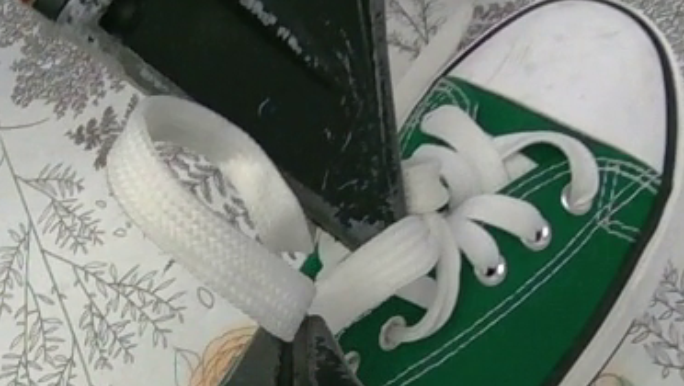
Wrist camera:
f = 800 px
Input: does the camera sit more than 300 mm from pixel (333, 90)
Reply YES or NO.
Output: NO
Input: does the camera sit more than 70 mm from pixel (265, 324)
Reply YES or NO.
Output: YES
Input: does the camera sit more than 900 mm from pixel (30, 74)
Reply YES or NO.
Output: NO
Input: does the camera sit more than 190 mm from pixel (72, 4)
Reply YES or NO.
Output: NO
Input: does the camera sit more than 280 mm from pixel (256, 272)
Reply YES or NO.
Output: NO
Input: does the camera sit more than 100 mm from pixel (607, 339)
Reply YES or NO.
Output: YES
